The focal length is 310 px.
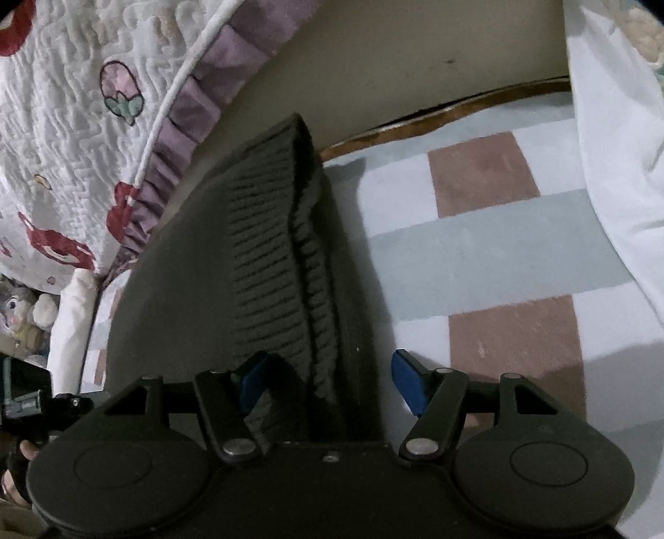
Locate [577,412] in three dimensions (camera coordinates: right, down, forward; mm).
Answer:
(112, 57, 99)

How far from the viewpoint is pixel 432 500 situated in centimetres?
4.3

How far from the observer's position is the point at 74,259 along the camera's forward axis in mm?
548

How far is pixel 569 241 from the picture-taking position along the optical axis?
130 mm

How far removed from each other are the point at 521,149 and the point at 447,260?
0.10 metres

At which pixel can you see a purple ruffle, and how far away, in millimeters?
(183, 125), 238 millimeters

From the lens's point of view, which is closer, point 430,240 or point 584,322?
point 584,322

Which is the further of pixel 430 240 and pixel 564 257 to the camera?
pixel 430 240

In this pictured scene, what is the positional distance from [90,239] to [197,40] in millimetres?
483

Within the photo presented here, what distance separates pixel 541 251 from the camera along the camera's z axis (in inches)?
5.45

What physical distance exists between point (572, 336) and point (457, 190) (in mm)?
116

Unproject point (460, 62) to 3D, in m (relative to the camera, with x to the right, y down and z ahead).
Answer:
(0.097, -0.168, 0.171)

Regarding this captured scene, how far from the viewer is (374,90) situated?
8.29 inches

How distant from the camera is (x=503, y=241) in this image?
15.4 cm

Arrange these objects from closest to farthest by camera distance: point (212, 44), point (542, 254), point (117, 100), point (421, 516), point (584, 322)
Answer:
point (421, 516) → point (584, 322) → point (542, 254) → point (212, 44) → point (117, 100)

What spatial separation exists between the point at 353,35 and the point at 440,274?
0.17m

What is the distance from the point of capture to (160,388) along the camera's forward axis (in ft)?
0.26

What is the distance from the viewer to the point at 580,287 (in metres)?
0.12
